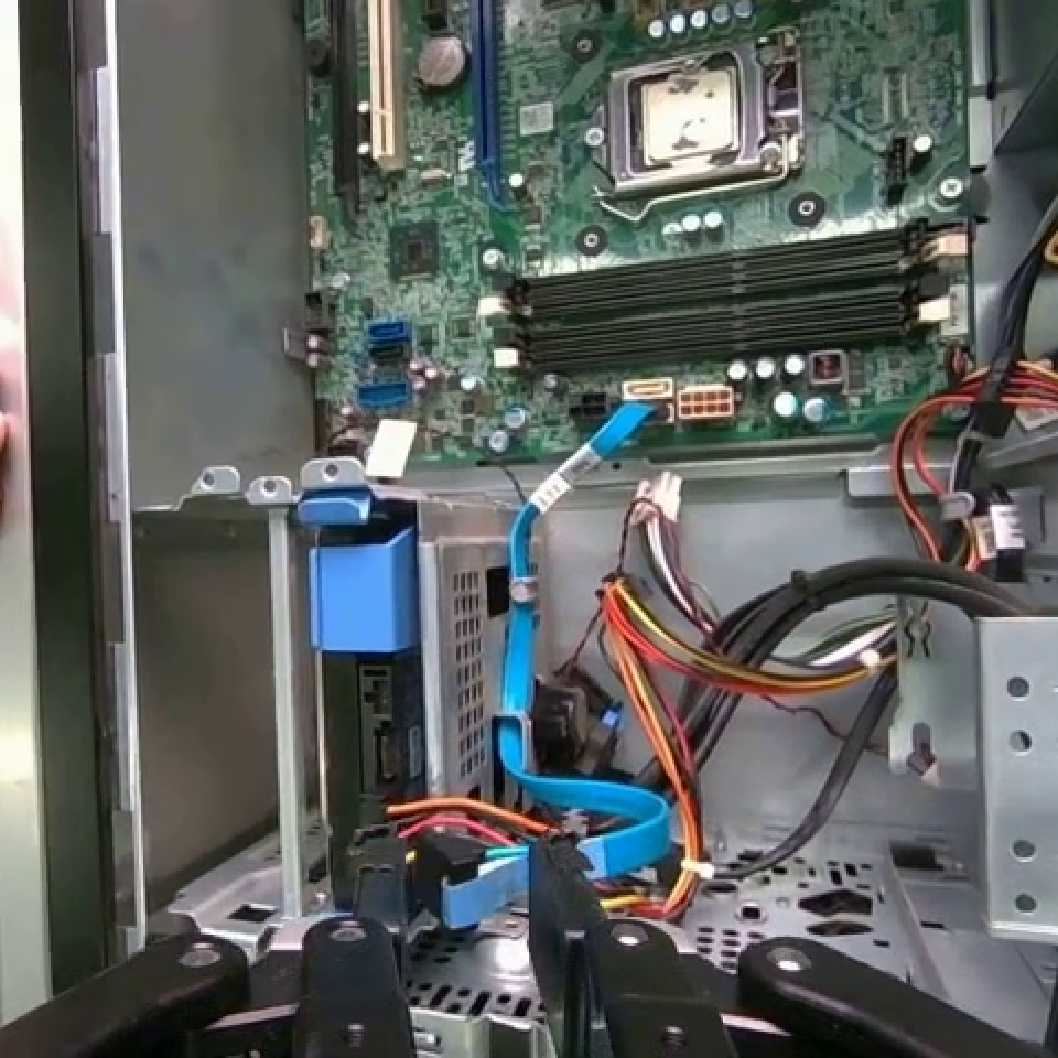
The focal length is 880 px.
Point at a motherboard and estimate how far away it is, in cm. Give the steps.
Position in the image: (693, 208)
Opposite edges: (309, 232), (968, 232)
Span in pixels = 968 - 309 = 659 px
Physical span ≈ 24.5 cm
Depth = focal length × physical span / span in pixels = 880 × 24.5 / 659 = 32.7 cm
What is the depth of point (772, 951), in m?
0.110
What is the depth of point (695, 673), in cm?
26.6
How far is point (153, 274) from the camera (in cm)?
28.6
